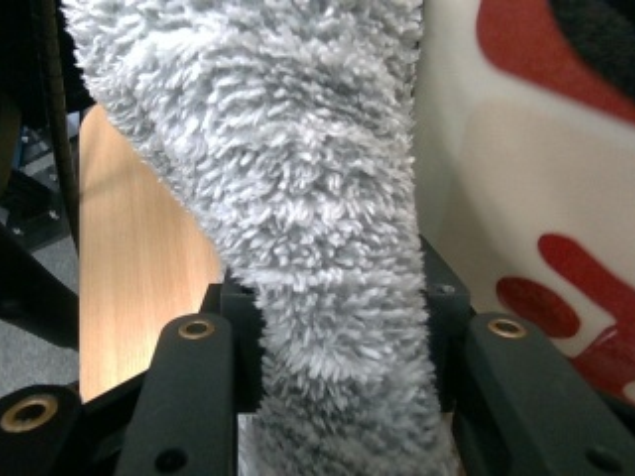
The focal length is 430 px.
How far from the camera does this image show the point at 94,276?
0.885ft

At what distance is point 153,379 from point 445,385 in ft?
0.17

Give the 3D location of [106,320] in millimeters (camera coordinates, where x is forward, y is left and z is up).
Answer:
(253, 129, -50)

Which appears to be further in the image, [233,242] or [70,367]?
[70,367]

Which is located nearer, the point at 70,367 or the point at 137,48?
the point at 137,48

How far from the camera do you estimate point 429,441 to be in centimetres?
7.5

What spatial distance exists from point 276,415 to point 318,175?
44mm

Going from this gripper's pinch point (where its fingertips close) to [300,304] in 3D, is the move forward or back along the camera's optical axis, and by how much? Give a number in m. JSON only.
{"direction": "back", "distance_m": 0.039}

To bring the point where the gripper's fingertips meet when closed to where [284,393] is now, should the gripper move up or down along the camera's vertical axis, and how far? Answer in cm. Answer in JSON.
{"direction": "down", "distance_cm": 2.0}

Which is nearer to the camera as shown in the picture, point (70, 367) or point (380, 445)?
point (380, 445)

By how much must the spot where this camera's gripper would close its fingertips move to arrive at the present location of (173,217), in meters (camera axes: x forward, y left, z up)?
(0.157, 0.094, 0.022)

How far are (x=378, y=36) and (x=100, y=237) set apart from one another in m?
0.26

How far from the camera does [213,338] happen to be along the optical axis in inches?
2.79

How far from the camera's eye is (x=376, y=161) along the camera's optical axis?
7.4cm

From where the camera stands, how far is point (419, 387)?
7.5 cm

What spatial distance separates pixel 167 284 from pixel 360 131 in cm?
20.6

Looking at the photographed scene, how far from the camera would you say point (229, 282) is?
0.08m

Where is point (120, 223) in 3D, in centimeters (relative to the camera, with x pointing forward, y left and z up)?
(28.2, 13.4, 1.0)

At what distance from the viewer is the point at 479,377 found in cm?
6.8

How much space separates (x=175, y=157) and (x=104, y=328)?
8.52 inches

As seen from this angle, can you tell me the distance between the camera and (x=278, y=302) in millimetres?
75

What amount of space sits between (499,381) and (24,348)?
1342mm

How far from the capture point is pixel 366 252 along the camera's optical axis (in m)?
0.07

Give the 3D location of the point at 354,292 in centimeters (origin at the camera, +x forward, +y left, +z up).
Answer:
(7.3, -0.6, -0.9)

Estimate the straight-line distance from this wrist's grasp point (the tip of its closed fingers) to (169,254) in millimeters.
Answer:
173
